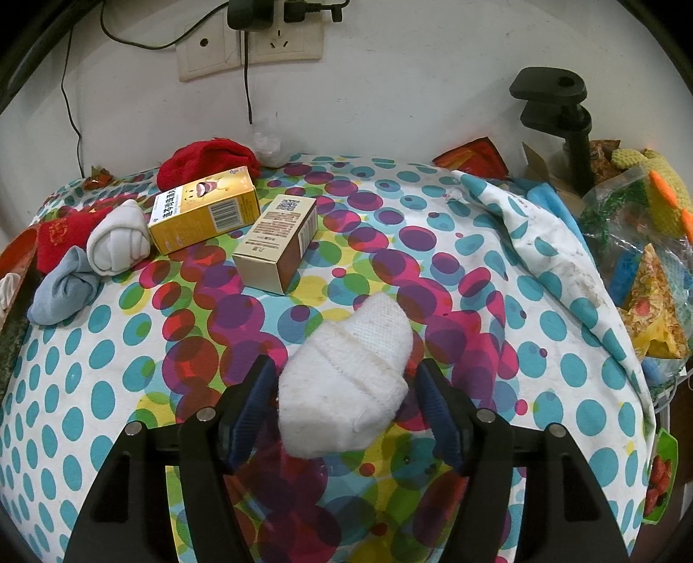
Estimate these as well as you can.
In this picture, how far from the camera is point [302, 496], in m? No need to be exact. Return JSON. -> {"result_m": 0.09}
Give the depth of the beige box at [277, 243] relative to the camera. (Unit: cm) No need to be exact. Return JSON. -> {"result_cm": 14}
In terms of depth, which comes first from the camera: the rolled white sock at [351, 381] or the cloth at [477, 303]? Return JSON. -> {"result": "rolled white sock"}
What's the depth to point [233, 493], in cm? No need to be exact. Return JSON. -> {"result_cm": 8}
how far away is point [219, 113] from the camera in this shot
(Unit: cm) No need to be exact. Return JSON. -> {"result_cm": 23}
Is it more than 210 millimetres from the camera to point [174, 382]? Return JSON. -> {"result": false}
